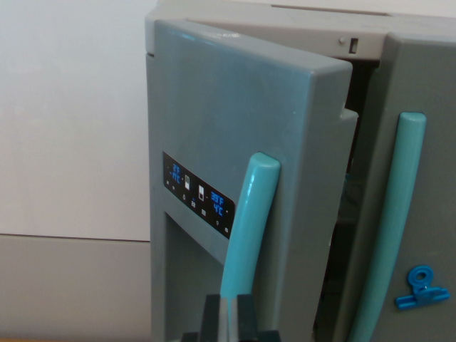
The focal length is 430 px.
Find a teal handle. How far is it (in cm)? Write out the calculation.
Location: (392, 221)
Opposite edges: (379, 226), (402, 231)
Size in the image = sqrt((402 - 379)**2 + (231 - 226)**2) = 24 px
True size ~ 1.9 cm
Distance from the camera = focal length * true size / size in the image = 430 * 1.9 / 24 = 34.0 cm
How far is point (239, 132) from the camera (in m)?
0.25
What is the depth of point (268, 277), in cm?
26.0
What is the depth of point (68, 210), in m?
0.58
